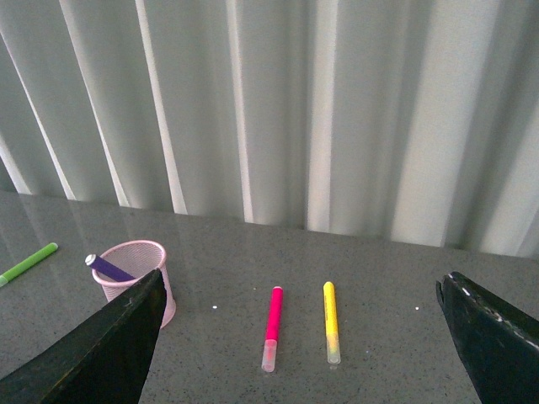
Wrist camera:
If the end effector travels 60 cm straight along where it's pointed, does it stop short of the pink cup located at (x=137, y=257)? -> no
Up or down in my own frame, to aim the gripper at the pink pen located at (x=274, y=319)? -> down
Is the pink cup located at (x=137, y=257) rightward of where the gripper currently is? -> no
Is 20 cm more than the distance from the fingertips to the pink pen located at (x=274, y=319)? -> no
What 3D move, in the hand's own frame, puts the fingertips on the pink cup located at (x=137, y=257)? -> left by 19.9 cm, down by 23.5 cm and forward by 30.4 cm
